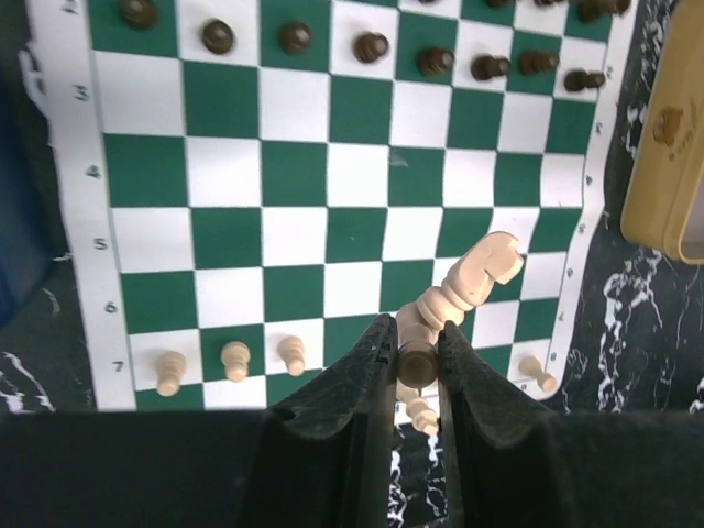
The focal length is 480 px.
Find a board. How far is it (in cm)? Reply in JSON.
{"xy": [285, 182], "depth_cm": 26.9}
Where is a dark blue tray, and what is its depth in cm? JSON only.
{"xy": [9, 253], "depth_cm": 19.6}
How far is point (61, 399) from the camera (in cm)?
26.5
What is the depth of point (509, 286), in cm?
35.4
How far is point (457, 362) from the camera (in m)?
0.101
